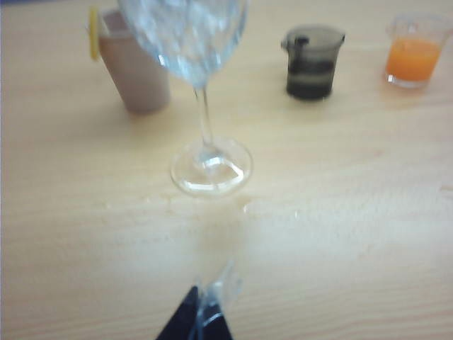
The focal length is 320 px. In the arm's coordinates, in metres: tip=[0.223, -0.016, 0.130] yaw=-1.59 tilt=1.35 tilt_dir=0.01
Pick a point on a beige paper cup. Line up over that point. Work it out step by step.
Beige paper cup: at (140, 79)
Spot straight below the gripper: below the picture
Offset right in the picture ~ -0.093 m
Offset up in the picture ~ 0.257 m
Picture right, in the arm's axes = (cos(yaw), sin(yaw)) = (cos(-1.59), sin(-1.59)) = (-0.019, -1.000)
Picture up, in the arm's axes = (-sin(yaw), cos(yaw)) = (1.000, -0.019)
Move = offset right * picture right + offset up * picture up = -0.093 * (-0.019, -1.000) + 0.257 * (1.000, -0.019) = (0.259, 0.088) m
New position = tip + move = (0.223, -0.016) + (0.259, 0.088) = (0.482, 0.072) m
Distance to move = sqrt(0.259**2 + 0.088**2) = 0.274 m
Lined up before moving (within 0.02 m)? 0.274 >= 0.02, so no
